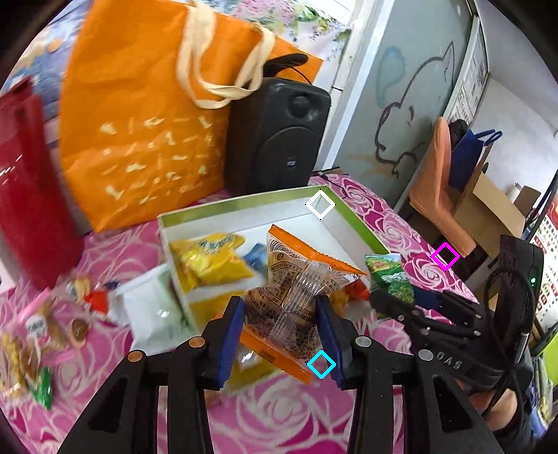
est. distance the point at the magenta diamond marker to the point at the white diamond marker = 117.2 centimeters
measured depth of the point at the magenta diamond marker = 104.8 centimeters
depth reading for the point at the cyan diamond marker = 22.7 centimeters
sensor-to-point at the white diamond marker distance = 38.6 centimeters
